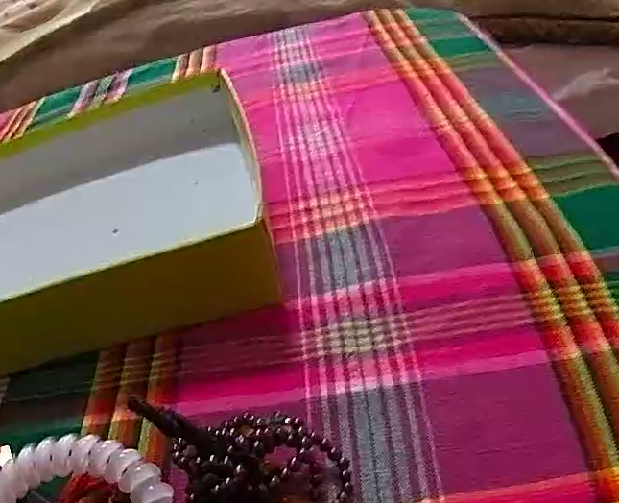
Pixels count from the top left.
When the spot at pixel (522, 375) and the spot at pixel (159, 158) are compared by camera distance, the farther is the spot at pixel (159, 158).
From where the picture was taken, the spot at pixel (206, 388) is about 0.171 metres away.
Between the spot at pixel (209, 155) and the spot at pixel (277, 336), the one that lies farther from the camera is the spot at pixel (209, 155).
The camera depth at the spot at pixel (86, 384) is 0.179 metres.
The distance from the camera to the spot at pixel (85, 297) is 0.175 metres.
